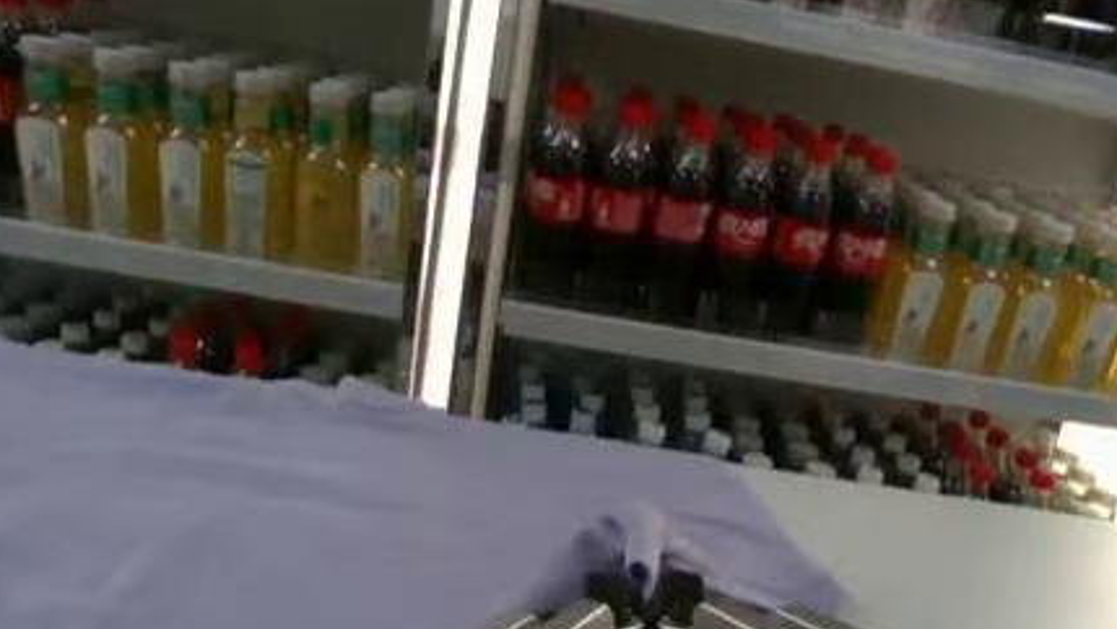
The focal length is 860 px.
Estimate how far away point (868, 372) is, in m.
1.00
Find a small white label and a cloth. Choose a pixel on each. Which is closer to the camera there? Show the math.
Small white label: pixel (35, 131), depth ≈ 90.5 cm
Cloth: pixel (110, 554), depth ≈ 29.8 cm
Depths: 29.8 < 90.5
Closer to the camera: cloth
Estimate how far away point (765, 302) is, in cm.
101.0
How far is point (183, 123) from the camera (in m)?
0.92
